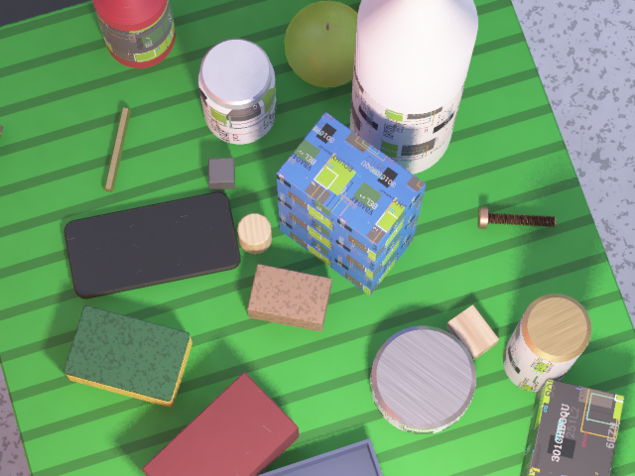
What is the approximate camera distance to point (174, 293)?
141.5 cm

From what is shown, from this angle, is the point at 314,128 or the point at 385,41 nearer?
the point at 385,41

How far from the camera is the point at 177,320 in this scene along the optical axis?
140.9 centimetres

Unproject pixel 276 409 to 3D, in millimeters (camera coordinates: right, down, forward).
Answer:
(-32, 135, 1334)

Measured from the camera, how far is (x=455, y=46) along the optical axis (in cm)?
121.0

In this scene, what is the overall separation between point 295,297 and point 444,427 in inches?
6.33

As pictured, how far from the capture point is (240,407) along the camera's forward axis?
52.53 inches

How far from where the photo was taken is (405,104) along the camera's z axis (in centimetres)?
127.5

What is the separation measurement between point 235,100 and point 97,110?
160 millimetres

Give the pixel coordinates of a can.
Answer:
(423, 380)

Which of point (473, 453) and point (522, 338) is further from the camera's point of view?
point (473, 453)

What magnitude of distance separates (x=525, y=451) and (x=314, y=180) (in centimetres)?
29.4

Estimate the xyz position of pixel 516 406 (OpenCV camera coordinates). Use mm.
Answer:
(164, 138, 1391)

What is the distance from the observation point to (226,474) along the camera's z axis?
51.97 inches

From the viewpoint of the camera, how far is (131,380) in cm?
136.2

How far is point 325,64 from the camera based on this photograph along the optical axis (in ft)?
4.623

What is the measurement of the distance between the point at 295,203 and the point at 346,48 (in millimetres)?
165

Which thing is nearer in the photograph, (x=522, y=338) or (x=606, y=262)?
(x=522, y=338)
